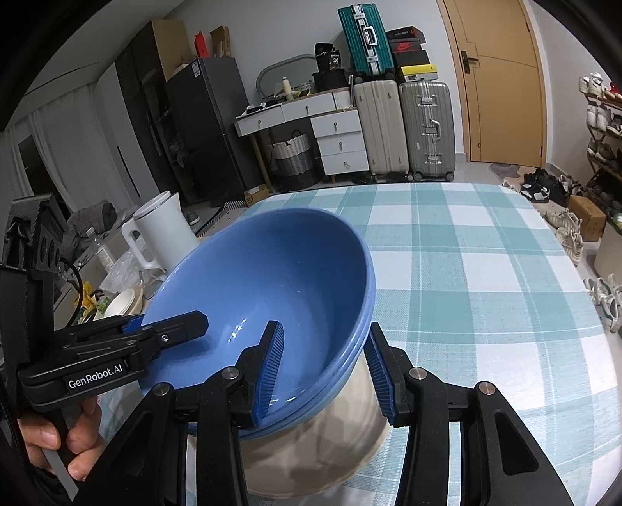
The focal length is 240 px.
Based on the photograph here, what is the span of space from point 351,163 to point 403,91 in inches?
29.31

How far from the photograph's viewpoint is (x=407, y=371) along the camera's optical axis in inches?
2.91

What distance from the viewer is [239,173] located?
2.165 metres

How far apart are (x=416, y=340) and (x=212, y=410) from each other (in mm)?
238

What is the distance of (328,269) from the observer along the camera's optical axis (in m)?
0.192

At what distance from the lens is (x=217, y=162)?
2.150 metres

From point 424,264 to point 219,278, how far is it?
0.920ft

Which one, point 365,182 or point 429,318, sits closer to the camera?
point 429,318

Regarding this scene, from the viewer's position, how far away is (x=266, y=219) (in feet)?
0.733

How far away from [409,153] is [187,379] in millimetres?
1967

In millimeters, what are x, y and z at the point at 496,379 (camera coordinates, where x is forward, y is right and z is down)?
(162, 187, 126)

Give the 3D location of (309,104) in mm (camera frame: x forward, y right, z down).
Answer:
(1631, -22, -1177)

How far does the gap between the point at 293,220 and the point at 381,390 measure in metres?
0.164

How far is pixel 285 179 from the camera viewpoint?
2.154 metres

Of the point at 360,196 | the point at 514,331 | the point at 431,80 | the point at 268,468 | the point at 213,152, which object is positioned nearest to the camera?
the point at 268,468

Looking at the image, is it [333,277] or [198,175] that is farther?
[198,175]

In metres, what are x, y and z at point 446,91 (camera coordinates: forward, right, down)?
(1.222, 0.946, -1.182)

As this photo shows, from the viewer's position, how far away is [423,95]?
1308 mm

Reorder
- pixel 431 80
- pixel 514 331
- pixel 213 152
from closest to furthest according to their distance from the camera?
pixel 514 331 < pixel 431 80 < pixel 213 152

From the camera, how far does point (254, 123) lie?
6.039 feet

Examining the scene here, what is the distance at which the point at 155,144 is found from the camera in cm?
229.6

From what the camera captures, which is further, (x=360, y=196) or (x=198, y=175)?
(x=198, y=175)

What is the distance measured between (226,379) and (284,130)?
247.6 cm
